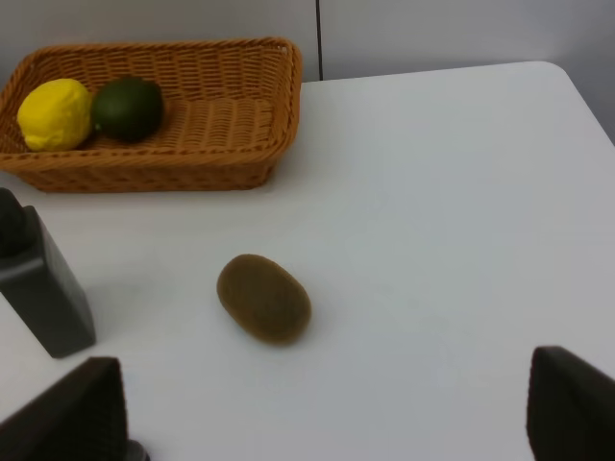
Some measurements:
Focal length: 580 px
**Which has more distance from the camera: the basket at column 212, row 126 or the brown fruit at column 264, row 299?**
Depth comparison of the brown fruit at column 264, row 299 and the basket at column 212, row 126: the farther is the basket.

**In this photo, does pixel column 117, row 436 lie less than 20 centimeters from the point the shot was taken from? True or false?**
true

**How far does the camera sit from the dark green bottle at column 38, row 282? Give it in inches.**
In camera coordinates, the dark green bottle at column 38, row 282 has a depth of 15.0 inches.

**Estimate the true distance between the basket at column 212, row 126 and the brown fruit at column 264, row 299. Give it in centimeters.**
The actual distance between the basket at column 212, row 126 and the brown fruit at column 264, row 299 is close to 28.2 centimeters.

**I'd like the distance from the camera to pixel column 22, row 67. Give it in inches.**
The estimated depth of pixel column 22, row 67 from the camera is 24.1 inches.

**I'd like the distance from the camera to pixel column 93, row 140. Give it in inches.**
In camera coordinates, pixel column 93, row 140 has a depth of 24.6 inches.

